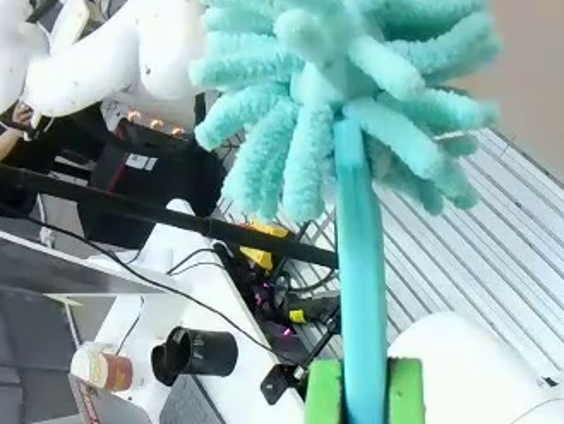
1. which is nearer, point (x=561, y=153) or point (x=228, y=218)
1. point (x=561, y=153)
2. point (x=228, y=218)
1
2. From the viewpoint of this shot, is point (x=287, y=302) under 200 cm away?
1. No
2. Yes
2
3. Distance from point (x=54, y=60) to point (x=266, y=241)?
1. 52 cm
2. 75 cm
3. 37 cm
1
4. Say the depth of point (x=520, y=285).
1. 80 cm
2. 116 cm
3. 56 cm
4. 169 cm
1
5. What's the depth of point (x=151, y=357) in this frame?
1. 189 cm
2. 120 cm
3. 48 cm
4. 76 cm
2
